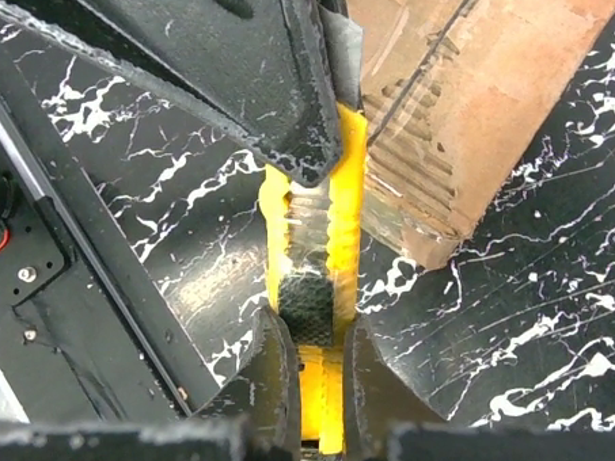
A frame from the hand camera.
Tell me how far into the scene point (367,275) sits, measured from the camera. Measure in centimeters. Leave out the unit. 43
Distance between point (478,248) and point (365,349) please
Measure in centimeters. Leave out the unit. 32
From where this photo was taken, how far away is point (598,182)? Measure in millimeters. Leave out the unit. 399
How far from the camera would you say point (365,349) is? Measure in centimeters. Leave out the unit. 11
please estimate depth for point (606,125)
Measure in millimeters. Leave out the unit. 404
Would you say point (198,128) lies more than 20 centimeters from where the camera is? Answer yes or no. Yes.
